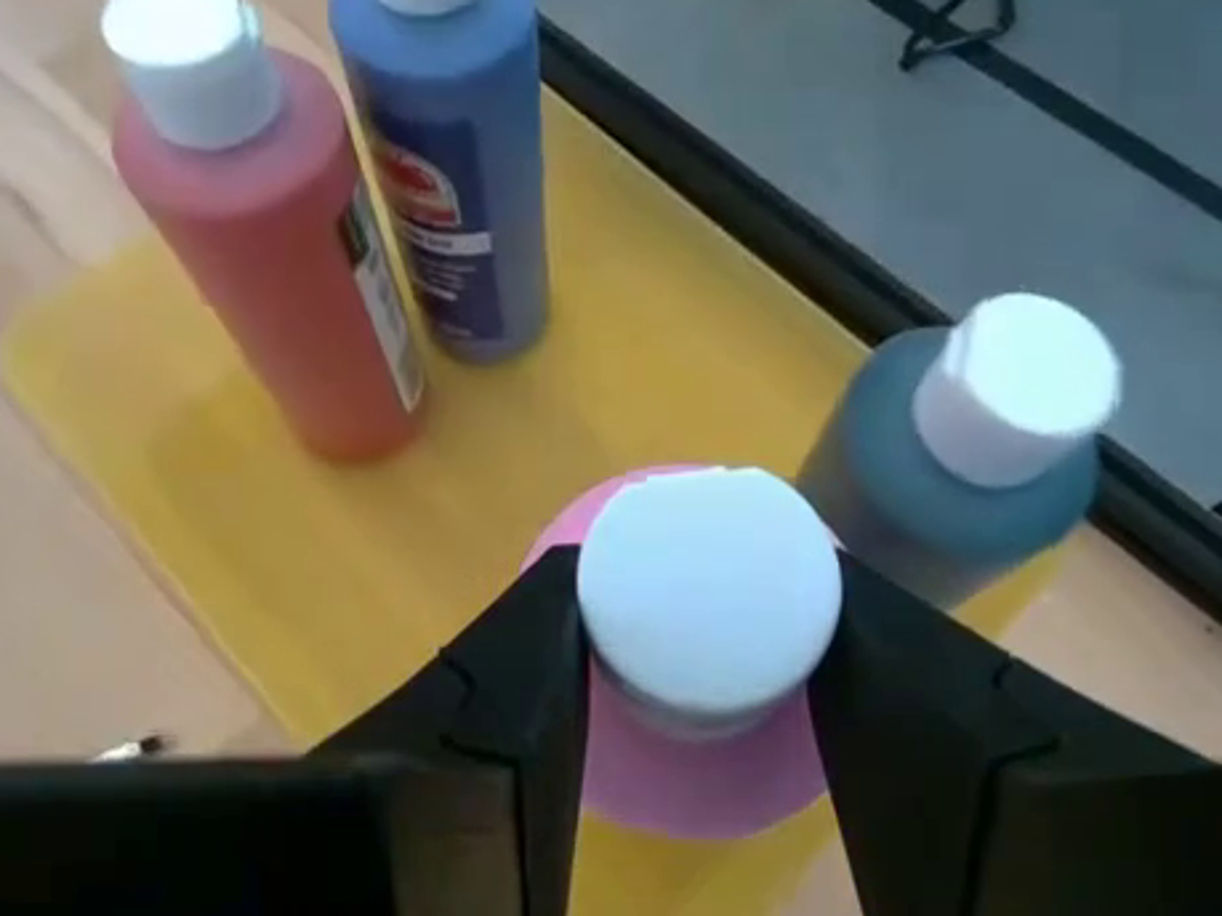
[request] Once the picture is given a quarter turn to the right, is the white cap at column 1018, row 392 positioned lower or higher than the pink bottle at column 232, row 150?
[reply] lower
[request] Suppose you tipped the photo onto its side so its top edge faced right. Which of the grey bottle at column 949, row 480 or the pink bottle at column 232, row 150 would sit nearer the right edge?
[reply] the pink bottle
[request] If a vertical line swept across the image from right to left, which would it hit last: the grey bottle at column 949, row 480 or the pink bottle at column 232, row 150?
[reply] the pink bottle
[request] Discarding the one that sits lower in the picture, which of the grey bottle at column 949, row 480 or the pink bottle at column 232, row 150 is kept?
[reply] the pink bottle
